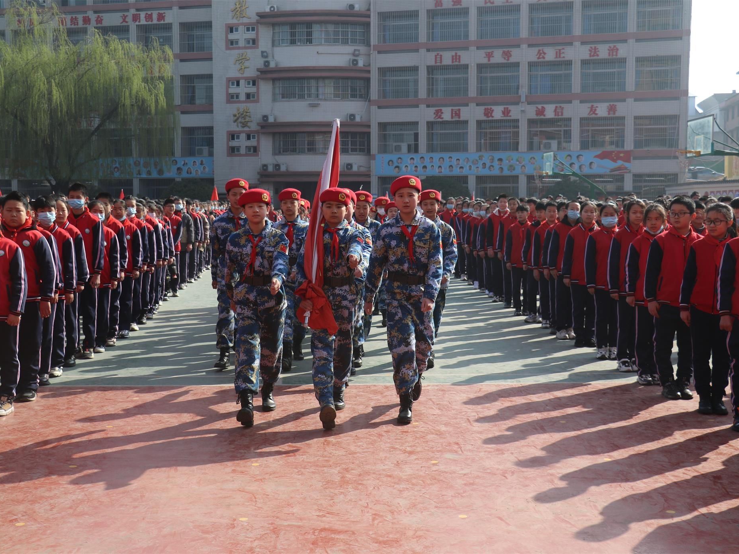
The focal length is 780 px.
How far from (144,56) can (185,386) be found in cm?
3137

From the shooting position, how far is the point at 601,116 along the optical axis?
1757 inches

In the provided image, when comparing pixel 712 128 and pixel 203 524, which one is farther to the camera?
pixel 712 128

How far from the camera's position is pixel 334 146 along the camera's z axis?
22.0 feet

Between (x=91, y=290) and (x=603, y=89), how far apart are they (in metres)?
40.5

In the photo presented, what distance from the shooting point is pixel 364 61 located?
1845 inches

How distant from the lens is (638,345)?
799 cm

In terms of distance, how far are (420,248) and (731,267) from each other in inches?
98.7

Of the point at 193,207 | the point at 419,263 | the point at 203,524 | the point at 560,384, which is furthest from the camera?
the point at 193,207

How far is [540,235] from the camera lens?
12.2m

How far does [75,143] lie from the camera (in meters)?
32.9

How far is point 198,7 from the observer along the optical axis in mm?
49446

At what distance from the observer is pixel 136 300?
11.7 metres

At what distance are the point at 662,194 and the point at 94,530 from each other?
42.4m

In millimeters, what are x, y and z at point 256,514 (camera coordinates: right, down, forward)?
(-653, 1377, 4518)

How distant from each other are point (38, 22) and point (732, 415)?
113 feet

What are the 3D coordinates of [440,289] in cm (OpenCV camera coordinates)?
(81, 14, 895)

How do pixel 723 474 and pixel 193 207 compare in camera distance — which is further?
pixel 193 207

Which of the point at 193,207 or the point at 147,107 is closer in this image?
the point at 193,207

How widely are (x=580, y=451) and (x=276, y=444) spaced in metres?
2.26

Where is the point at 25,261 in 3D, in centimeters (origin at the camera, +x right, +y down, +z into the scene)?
(-323, -15, 731)

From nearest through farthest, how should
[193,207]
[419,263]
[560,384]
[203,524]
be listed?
[203,524] → [419,263] → [560,384] → [193,207]

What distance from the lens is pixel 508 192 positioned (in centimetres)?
4516
